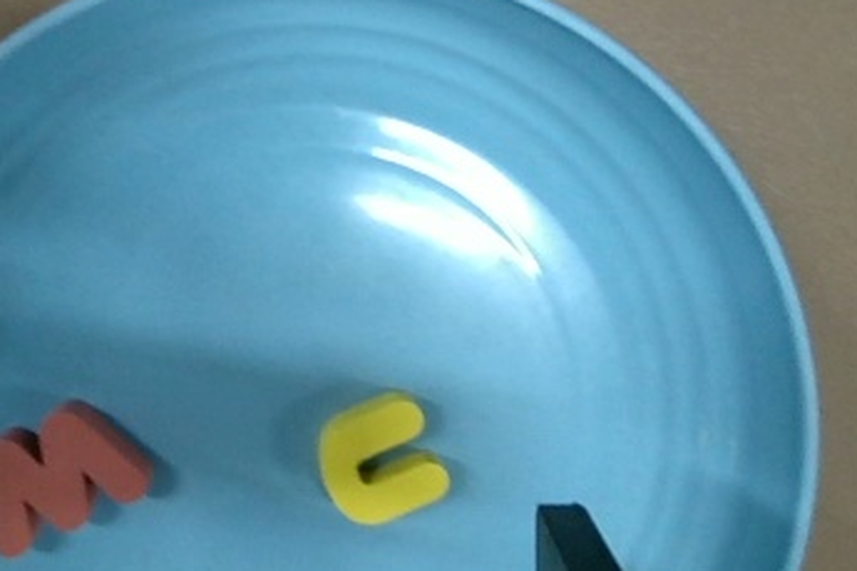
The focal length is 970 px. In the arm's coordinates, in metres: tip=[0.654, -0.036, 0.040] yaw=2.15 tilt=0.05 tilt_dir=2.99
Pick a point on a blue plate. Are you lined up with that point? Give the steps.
Blue plate: at (339, 194)
Spot straight below the gripper: (258, 437)
Gap right in the image ~ 0.017 m
Gap up in the image ~ 0.052 m
Image right, in the arm's axes = (cos(yaw), sin(yaw)) = (cos(2.15), sin(2.15)) = (-0.547, 0.837)
Image up, in the arm's axes = (-sin(yaw), cos(yaw)) = (-0.837, -0.547)
Move = gap right * image right + gap up * image up = 0.017 * (-0.547, 0.837) + 0.052 * (-0.837, -0.547) = (-0.053, -0.014) m
New position = tip + move = (0.654, -0.036) + (-0.053, -0.014) = (0.601, -0.050) m
Distance to move = sqrt((-0.053)**2 + (-0.014)**2) = 0.055 m
Lined up (within 0.02 m)? 0.055 >= 0.02, so no
